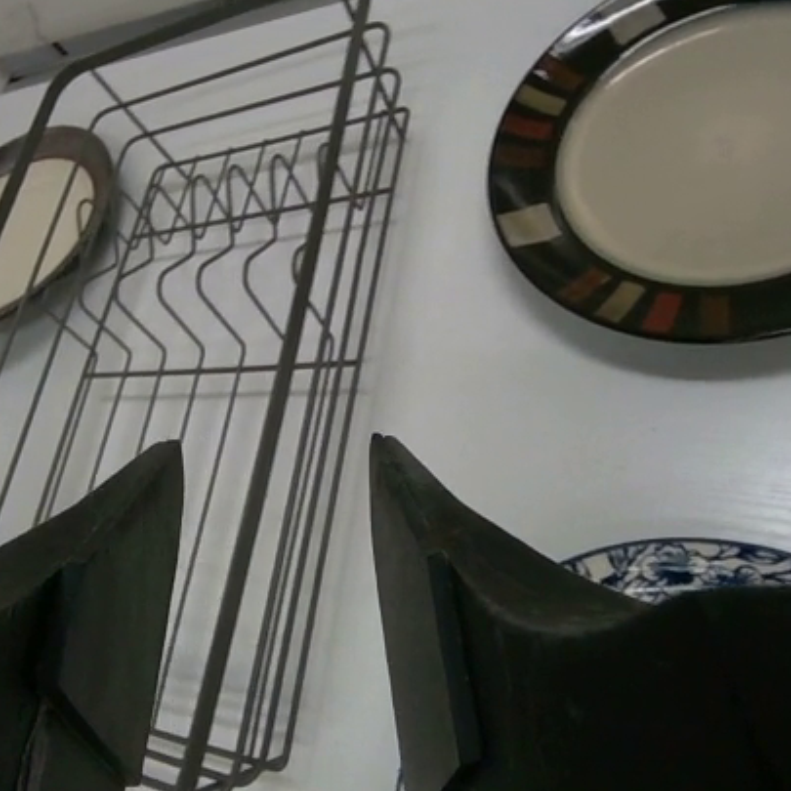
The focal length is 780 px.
<question>Toward which side of the photo does the black-rimmed cream-centred plate at <709, 155> have to be moved to sit in line with the gripper?</question>
<answer>left</answer>
<question>left or right: which way does the rack at <209, 325> go to reach the black-rimmed cream-centred plate at <709, 155>?</question>
<answer>right</answer>
<question>Does moving the gripper forward 0.1 metres result in the fingertips passing the black-rimmed cream-centred plate at <709, 155>?</question>
<answer>no</answer>
<question>in the photo, does the black-rimmed cream-centred plate at <709, 155> have to go down or up to get to the rack at <209, 325>?</question>
<answer>down</answer>
